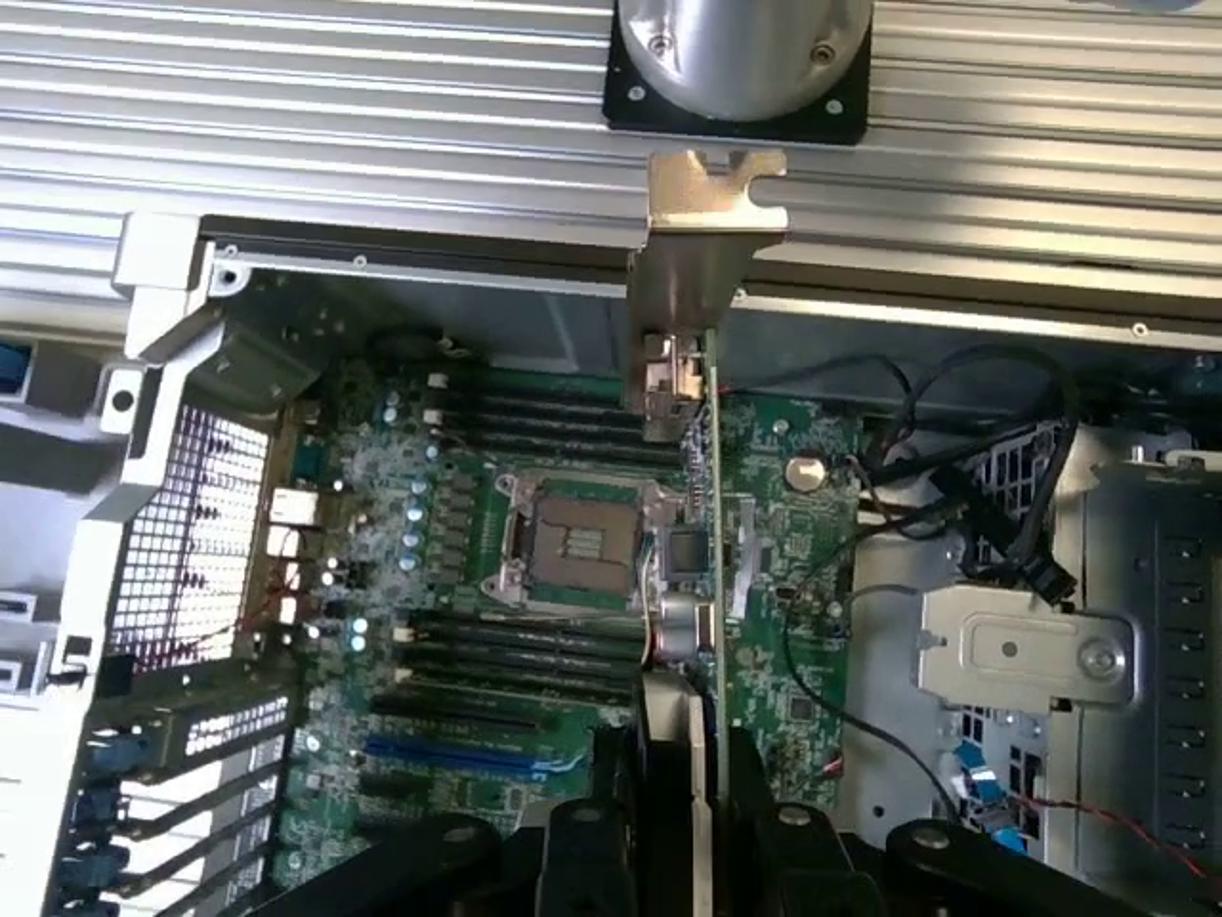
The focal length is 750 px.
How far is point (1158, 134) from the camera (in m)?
0.44
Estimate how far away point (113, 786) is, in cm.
28.7
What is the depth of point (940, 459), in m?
0.41
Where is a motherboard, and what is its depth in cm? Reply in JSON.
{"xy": [489, 553], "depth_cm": 40.6}
